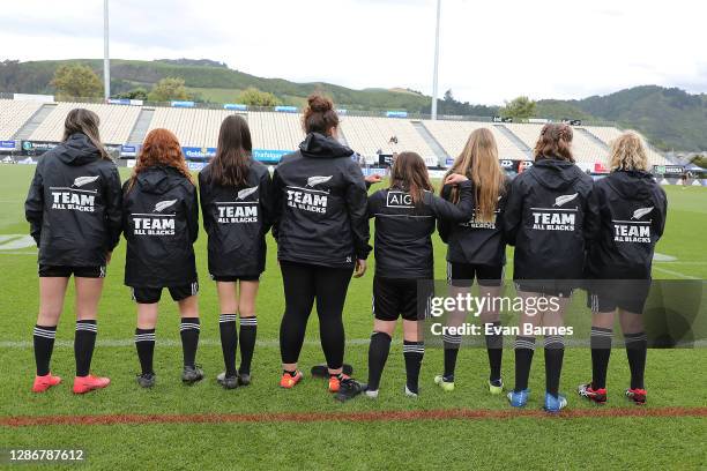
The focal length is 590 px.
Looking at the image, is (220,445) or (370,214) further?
(370,214)

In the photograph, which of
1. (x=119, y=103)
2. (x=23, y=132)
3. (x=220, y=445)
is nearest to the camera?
(x=220, y=445)

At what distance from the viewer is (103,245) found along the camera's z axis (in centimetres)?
420

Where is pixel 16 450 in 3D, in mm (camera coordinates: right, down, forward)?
(-1937, 1239, 3375)

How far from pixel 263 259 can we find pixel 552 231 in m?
2.07

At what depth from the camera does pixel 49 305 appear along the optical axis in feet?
13.8

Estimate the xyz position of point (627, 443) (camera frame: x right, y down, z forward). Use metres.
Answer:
(1.72, 1.30, 3.67)

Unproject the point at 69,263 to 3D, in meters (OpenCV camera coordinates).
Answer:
(-1.97, 0.20, 4.07)

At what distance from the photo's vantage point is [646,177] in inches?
160

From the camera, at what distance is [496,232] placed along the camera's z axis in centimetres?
416

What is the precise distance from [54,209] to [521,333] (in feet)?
11.2

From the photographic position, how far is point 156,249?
420 centimetres

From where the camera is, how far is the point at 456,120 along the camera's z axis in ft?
222

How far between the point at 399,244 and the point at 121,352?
2.71 meters

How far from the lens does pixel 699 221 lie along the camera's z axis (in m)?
17.7

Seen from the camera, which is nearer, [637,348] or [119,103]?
[637,348]

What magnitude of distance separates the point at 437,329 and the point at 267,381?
138 cm

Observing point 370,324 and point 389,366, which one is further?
point 370,324

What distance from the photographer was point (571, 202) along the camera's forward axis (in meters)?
3.97

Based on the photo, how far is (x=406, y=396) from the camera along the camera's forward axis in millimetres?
4324

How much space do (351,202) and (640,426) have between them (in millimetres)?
2463

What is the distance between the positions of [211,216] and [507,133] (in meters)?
63.8

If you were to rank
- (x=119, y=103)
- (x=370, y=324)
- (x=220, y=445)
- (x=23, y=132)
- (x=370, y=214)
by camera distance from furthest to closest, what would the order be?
1. (x=119, y=103)
2. (x=23, y=132)
3. (x=370, y=324)
4. (x=370, y=214)
5. (x=220, y=445)
